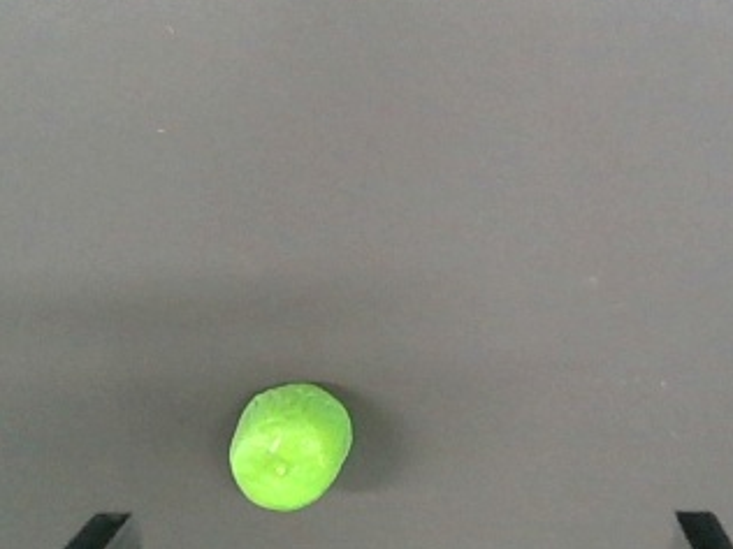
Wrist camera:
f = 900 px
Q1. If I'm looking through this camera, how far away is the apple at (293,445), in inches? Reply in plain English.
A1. From the viewpoint of this photo, the apple at (293,445) is 21.9 inches away.

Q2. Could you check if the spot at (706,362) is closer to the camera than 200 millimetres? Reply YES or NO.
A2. NO

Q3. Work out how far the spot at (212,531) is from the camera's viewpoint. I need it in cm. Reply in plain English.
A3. The camera is separated from the spot at (212,531) by 64.9 centimetres.

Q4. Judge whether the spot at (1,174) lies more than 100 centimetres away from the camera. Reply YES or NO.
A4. NO

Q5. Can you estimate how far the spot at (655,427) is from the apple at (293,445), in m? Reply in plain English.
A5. From the apple at (293,445) to the spot at (655,427) it is 0.241 metres.

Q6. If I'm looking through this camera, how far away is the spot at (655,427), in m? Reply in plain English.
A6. The estimated depth of the spot at (655,427) from the camera is 0.595 metres.

